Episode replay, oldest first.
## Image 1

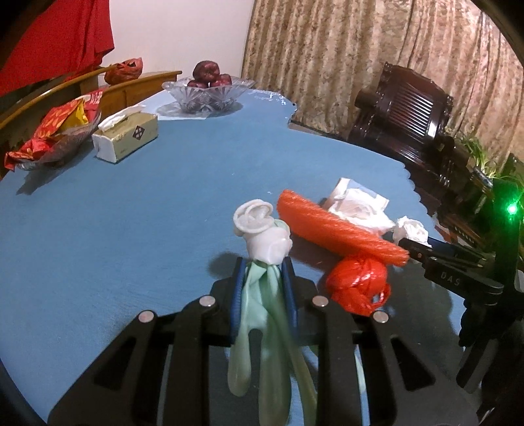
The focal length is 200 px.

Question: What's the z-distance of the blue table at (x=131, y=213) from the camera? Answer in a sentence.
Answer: From the lens, the blue table at (x=131, y=213) is about 20.8 centimetres away.

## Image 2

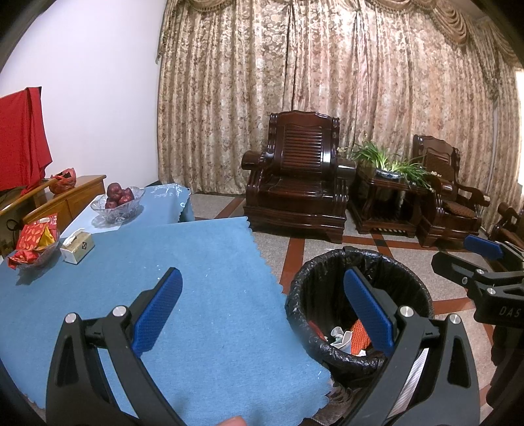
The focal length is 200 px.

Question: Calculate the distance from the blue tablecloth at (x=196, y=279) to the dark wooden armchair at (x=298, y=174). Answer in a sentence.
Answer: Measured in 3D, the distance from the blue tablecloth at (x=196, y=279) to the dark wooden armchair at (x=298, y=174) is 165.4 centimetres.

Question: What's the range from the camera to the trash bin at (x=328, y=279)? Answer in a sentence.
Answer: The distance from the camera to the trash bin at (x=328, y=279) is 48.4 centimetres.

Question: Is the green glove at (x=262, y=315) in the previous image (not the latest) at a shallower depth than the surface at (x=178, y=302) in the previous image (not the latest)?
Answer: yes

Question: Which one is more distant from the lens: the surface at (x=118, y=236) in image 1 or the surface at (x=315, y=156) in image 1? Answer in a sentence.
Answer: Of the surface at (x=118, y=236) in image 1 and the surface at (x=315, y=156) in image 1, the one with the larger depth is the surface at (x=315, y=156) in image 1.

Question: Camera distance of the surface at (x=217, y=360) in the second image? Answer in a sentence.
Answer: The z-distance from the camera to the surface at (x=217, y=360) in the second image is 26.1 centimetres.

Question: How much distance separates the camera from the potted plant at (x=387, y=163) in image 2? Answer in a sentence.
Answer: Seen from the camera, the potted plant at (x=387, y=163) in image 2 lies at a depth of 150.2 centimetres.

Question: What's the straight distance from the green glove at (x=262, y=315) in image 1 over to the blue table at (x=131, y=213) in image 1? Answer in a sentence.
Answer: The distance of the green glove at (x=262, y=315) in image 1 from the blue table at (x=131, y=213) in image 1 is about 20.5 centimetres.

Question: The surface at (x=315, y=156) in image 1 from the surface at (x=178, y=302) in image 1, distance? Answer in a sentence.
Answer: The 3D distance between the surface at (x=315, y=156) in image 1 and the surface at (x=178, y=302) in image 1 comes to 32.5 centimetres.

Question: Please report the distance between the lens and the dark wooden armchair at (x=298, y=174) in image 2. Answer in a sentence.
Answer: The depth of the dark wooden armchair at (x=298, y=174) in image 2 is 192.0 centimetres.

